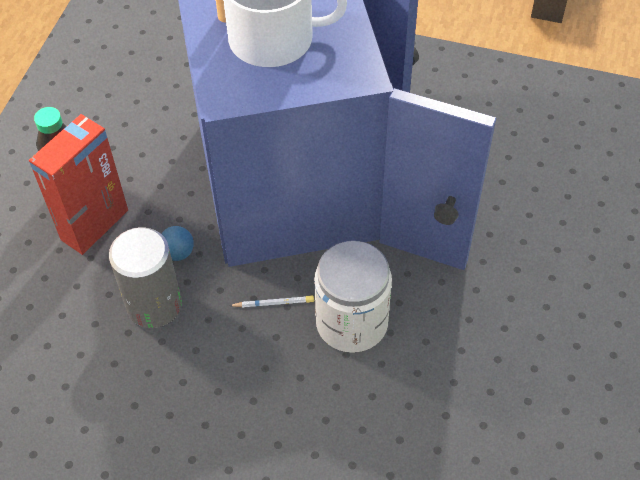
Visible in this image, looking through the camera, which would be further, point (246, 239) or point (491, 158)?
point (491, 158)

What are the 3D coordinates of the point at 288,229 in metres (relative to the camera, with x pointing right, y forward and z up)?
(-0.038, 1.210, 0.013)

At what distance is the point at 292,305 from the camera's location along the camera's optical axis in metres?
1.217

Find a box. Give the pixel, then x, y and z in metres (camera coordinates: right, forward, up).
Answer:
(80, 183), at (-0.278, 1.179, 0.066)

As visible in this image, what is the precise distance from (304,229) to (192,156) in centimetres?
22.2

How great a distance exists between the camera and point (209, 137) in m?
1.044

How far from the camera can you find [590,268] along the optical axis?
1.242 m

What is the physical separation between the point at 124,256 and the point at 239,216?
0.141 m

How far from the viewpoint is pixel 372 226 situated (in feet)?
4.073

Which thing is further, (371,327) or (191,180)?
(191,180)

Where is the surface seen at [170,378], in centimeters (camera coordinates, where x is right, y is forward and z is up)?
(-17.2, 116.5, -15.9)

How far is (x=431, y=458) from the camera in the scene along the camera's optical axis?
110.8cm

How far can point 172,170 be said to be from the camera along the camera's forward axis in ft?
4.377

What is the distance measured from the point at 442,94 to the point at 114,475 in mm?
673

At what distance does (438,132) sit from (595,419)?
0.370 m

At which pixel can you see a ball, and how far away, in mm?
(178, 242), 1223 mm

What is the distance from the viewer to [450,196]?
44.53 inches

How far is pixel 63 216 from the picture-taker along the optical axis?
1.201 m

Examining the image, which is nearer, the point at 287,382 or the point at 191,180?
the point at 287,382
